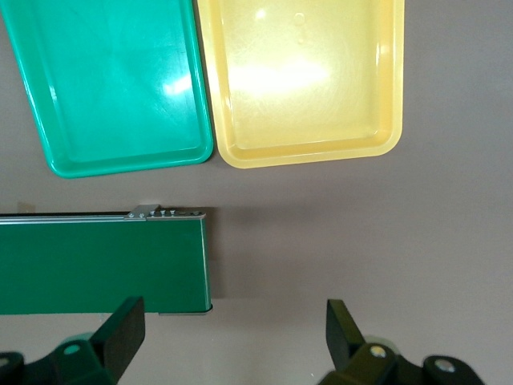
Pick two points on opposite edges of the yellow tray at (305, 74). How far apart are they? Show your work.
True size ≈ 26.7 cm
Opposite edges: (209, 84), (401, 84)
Apparent size = 401 - 209 = 192 px
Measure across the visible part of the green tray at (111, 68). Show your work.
True size ≈ 24.9 cm
Opposite edges: (26, 90), (201, 69)
Apparent size = sqrt((201 - 26)^2 + (90 - 69)^2) = 176 px
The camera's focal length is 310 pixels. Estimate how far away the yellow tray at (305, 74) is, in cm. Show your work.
Depth = focal length * true size / apparent size = 310 * 26.7 / 192 = 43.1 cm
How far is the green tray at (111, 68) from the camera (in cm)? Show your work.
Depth = focal length * true size / apparent size = 310 * 24.9 / 176 = 43.9 cm
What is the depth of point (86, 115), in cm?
46.5
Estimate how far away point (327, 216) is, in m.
0.504
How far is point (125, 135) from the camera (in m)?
0.472
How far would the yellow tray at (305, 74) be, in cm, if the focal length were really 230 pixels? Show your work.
Depth = focal length * true size / apparent size = 230 * 26.7 / 192 = 32.0 cm
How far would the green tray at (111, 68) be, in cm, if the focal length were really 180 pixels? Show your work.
Depth = focal length * true size / apparent size = 180 * 24.9 / 176 = 25.5 cm
